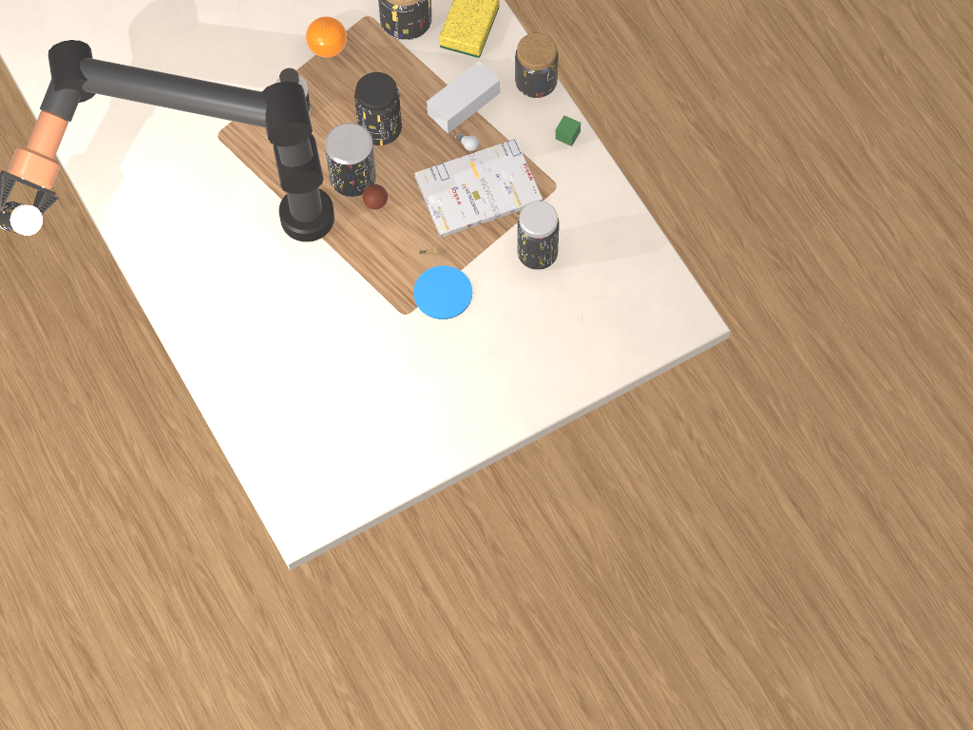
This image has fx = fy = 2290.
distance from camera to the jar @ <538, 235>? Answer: The jar @ <538, 235> sits about 3.45 meters away.
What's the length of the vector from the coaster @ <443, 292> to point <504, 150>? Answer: 0.26 meters or so.
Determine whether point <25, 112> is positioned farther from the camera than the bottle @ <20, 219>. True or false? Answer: True.
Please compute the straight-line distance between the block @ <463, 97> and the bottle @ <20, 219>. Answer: The distance is about 0.74 meters.
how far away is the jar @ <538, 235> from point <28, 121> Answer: About 1.64 meters, straight-line.
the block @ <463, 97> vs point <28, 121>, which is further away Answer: Probably point <28, 121>.
